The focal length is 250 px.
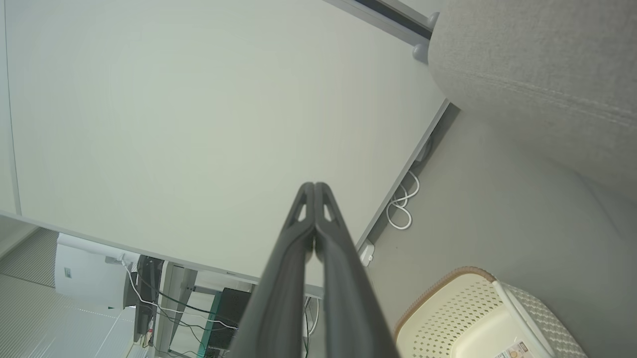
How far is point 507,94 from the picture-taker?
230mm

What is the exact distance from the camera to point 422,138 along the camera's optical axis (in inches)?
30.13

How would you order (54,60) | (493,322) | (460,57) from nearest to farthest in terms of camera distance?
(460,57), (493,322), (54,60)

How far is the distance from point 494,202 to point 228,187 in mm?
738

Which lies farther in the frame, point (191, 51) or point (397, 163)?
point (397, 163)

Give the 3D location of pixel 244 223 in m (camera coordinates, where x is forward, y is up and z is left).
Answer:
(0.860, -0.169, 0.255)

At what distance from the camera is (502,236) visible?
0.510 meters

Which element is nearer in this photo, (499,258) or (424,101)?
(499,258)

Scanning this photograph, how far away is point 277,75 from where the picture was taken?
2.124ft

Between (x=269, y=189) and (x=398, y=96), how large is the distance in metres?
0.489

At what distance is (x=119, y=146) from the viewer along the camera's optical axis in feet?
2.287

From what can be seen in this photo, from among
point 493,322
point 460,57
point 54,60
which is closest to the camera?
point 460,57

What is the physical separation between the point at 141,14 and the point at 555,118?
788mm

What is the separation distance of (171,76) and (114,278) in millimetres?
940

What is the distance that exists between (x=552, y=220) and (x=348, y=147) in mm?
501

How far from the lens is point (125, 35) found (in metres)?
0.573

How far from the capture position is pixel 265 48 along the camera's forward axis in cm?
61.6

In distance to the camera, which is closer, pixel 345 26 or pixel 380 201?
pixel 345 26

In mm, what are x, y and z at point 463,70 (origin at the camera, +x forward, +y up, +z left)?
(289, 128, -178)

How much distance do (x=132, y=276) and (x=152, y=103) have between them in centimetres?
80.6

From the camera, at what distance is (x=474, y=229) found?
1.907ft

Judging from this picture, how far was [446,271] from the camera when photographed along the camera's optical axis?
0.620m

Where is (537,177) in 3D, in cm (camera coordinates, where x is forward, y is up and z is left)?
(47.8, -0.4, -45.0)
